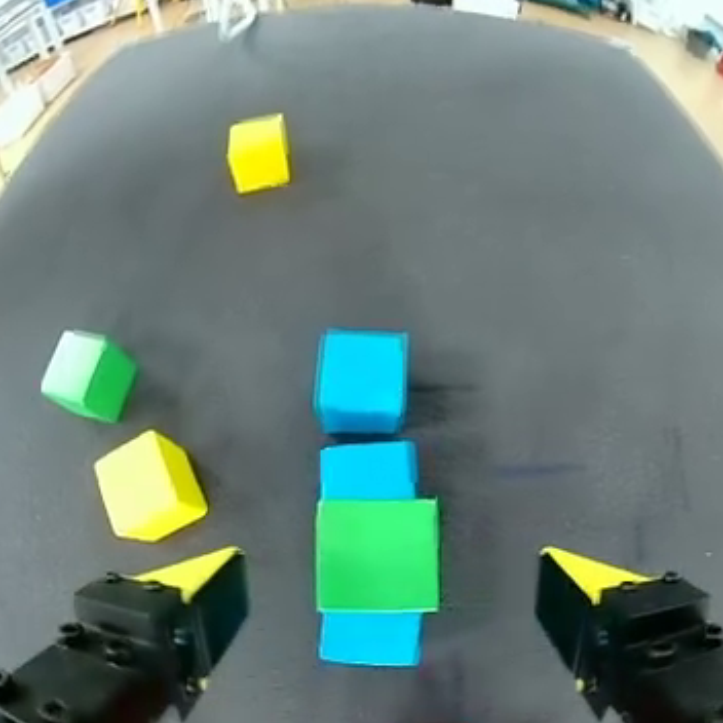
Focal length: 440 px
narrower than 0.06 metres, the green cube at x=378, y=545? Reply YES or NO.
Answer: YES
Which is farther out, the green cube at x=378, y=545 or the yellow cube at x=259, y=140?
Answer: the yellow cube
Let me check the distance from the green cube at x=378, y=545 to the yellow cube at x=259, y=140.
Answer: 8.6 inches
